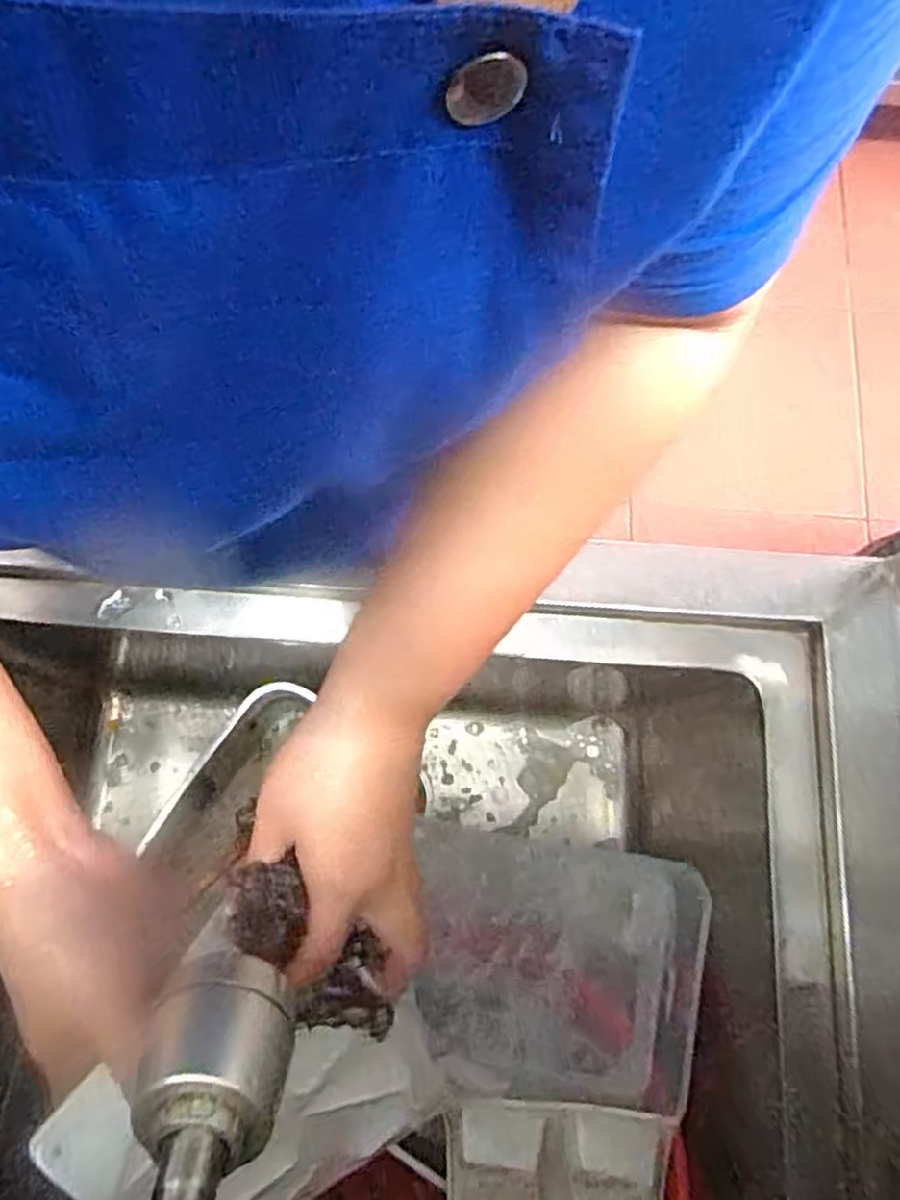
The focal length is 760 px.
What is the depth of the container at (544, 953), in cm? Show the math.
Edges: (562, 841), (562, 1102)
Physical span ≈ 18.2 cm
Span in pixels = 1102 − 841 = 261 px
Distance = focal length × physical span / span in pixels = 760 × 18.2 / 261 = 53.0 cm
